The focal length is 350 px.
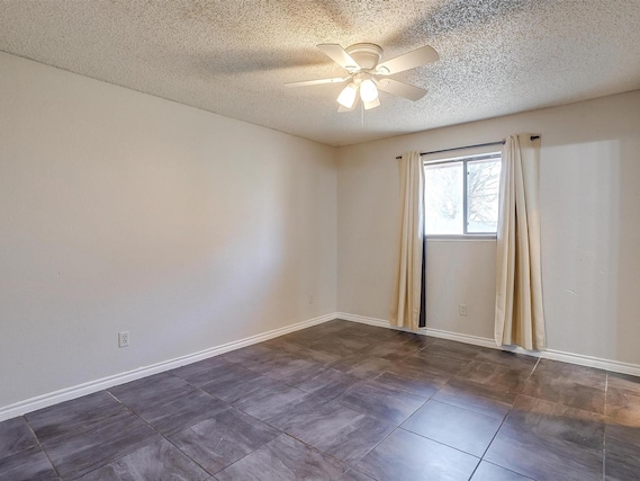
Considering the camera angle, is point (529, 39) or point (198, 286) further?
point (198, 286)

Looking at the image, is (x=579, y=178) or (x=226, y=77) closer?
(x=226, y=77)

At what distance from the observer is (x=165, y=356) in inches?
119

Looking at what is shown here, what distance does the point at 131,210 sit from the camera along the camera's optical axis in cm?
279

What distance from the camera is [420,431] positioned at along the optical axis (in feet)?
6.89

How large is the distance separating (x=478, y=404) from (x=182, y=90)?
3278mm

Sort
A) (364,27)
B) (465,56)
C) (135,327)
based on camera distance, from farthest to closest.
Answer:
(135,327)
(465,56)
(364,27)

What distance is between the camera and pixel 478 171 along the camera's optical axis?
3820 millimetres

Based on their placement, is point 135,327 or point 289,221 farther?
point 289,221

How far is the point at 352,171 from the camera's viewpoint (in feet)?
15.4

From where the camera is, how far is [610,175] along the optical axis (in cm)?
301

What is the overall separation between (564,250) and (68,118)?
423 centimetres

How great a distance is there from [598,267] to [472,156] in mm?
1553

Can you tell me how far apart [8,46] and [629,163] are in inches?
182

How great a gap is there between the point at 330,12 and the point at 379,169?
2.73 m

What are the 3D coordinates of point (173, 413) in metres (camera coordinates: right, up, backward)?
(-0.97, -1.15, -2.28)

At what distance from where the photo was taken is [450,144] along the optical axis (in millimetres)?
3870

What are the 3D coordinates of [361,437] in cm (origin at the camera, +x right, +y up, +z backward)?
(24, -115, -203)

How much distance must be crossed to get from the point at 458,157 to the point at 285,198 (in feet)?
6.57

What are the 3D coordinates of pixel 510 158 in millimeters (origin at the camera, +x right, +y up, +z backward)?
(1849, 800, -3416)

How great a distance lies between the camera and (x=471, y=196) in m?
3.87

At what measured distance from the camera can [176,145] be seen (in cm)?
308

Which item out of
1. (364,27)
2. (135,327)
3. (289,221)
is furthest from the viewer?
(289,221)
